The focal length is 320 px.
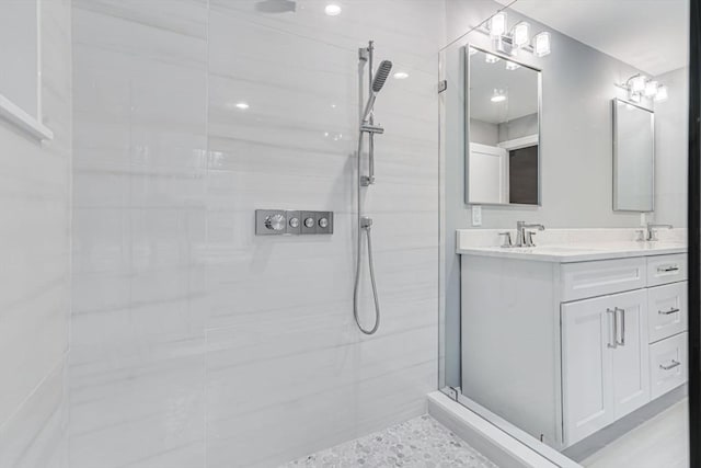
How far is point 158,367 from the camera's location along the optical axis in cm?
116

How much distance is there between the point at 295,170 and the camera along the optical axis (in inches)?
55.0

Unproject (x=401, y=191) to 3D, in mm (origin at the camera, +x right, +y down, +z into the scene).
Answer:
(268, -225, 1672)

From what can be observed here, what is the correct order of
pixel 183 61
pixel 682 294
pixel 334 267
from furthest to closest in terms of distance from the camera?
pixel 334 267 > pixel 183 61 > pixel 682 294

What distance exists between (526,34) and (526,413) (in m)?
2.01

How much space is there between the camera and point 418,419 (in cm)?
170

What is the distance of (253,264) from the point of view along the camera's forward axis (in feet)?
4.31

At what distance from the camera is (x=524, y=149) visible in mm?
1791

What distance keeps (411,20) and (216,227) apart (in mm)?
1478

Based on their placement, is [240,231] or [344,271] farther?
[344,271]

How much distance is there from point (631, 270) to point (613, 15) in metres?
1.18

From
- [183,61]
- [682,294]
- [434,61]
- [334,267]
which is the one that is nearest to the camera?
[682,294]

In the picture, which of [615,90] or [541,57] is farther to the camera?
[541,57]

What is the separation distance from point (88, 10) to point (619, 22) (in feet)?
7.16

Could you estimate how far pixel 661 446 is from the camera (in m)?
1.11

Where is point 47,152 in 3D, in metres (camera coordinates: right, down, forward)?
(-0.83, -0.22, 0.88)

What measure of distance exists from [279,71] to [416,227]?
1.00m

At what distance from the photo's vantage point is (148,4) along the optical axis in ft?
3.74

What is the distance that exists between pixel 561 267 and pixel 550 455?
0.75 m

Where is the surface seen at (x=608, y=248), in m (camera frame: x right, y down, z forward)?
(1.17, 0.06, 1.45)

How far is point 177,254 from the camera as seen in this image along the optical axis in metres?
1.19

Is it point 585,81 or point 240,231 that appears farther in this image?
point 585,81

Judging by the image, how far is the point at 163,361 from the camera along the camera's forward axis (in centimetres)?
117
